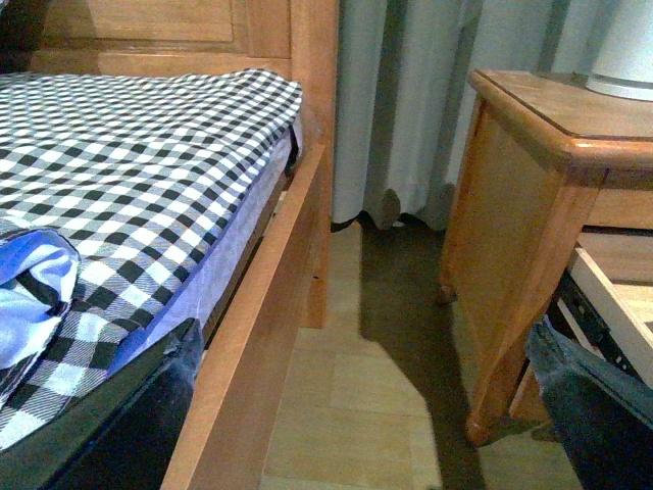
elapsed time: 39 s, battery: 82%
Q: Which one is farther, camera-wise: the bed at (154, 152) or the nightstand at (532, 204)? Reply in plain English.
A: Seen from the camera, of the bed at (154, 152) and the nightstand at (532, 204) the further one is the nightstand.
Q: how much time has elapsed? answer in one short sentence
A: 39 seconds have elapsed.
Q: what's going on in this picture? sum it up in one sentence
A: a gripper points down at the gap between a wooden bed with a checkered cover and a nightstand with an open drawer, with a pale curtain behind.
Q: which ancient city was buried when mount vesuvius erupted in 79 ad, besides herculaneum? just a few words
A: pompeii, in italy
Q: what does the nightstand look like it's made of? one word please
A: wood
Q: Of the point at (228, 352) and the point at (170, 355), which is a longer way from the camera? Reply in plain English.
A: Comparing the point at (170, 355) and the point at (228, 352), the more distant object is the point at (228, 352).
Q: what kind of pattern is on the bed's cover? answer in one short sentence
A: it has a black and white checkered pattern.
